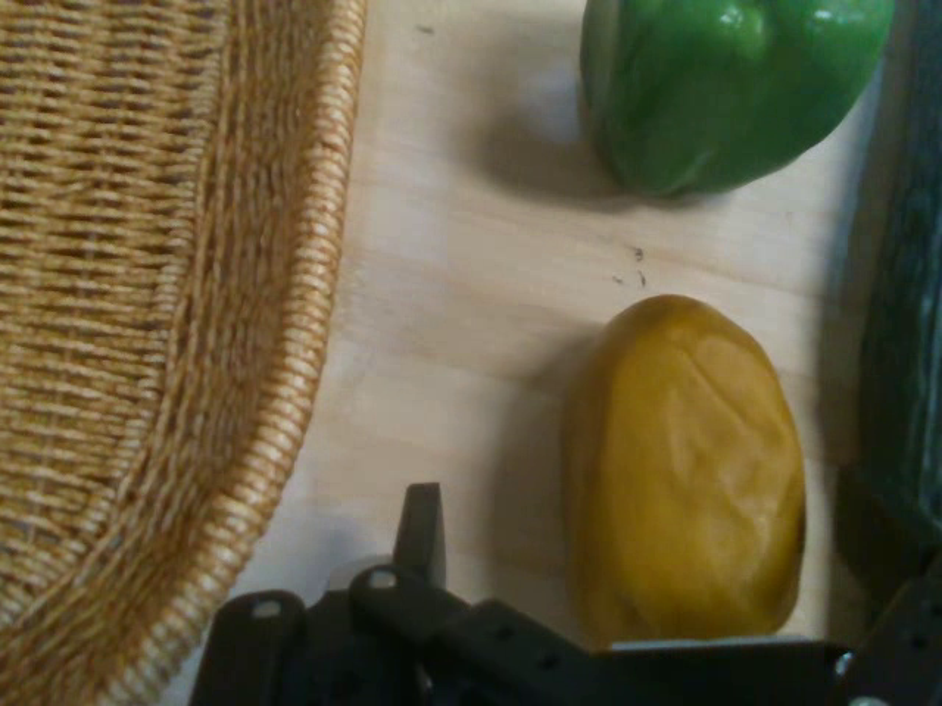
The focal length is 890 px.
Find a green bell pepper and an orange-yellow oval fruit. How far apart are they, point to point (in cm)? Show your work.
Green bell pepper: pixel (711, 91), depth ≈ 22.2 cm
Orange-yellow oval fruit: pixel (685, 484), depth ≈ 20.5 cm
Offset in the image plane ≈ 9.6 cm
Depth offset = 22.2 - 20.5 = 1.7 cm
Distance = sqrt(offset in the image plane^2 + depth offset^2) = sqrt(9.6^2 + 1.7^2) = 9.7 cm
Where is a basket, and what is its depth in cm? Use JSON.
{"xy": [178, 131], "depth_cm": 25.8}
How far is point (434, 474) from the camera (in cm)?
25.3
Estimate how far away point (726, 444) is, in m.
0.21
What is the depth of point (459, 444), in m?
0.26
